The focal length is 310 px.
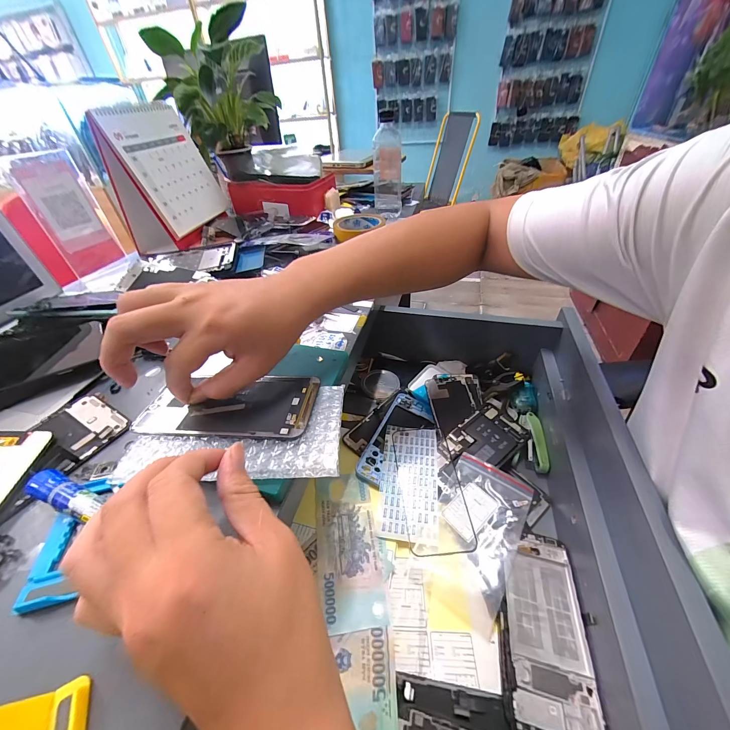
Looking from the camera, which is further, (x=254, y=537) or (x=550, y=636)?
(x=550, y=636)

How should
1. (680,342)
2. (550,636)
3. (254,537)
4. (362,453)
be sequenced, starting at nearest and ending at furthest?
(254,537) < (680,342) < (550,636) < (362,453)

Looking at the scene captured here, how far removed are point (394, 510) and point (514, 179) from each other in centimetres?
271.8

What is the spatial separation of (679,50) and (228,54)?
1471 millimetres

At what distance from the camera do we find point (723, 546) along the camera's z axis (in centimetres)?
20.8

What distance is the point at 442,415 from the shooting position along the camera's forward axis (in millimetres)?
458

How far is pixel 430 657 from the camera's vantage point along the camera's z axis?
27.2cm

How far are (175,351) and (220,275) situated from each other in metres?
0.30

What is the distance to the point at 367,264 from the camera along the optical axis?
29.8 centimetres

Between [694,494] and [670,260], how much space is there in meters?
0.17

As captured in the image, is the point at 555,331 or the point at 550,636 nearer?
the point at 550,636

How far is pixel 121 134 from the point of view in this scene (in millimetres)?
521

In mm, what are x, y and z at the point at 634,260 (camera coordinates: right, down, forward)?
(224, -86, 255)

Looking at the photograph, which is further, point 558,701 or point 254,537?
point 558,701

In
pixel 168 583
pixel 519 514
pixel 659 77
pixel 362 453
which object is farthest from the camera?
pixel 659 77

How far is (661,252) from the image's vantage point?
0.24 meters

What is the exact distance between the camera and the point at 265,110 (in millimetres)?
825

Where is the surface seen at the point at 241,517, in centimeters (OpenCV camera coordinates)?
(-7.1, 8.8, 17.6)

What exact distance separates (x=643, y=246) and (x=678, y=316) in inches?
2.46

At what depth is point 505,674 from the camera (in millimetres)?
258

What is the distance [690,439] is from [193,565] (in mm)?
314

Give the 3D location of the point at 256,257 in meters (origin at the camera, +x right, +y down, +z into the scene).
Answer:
(-0.183, -0.182, 0.520)

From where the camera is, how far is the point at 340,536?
0.34 m
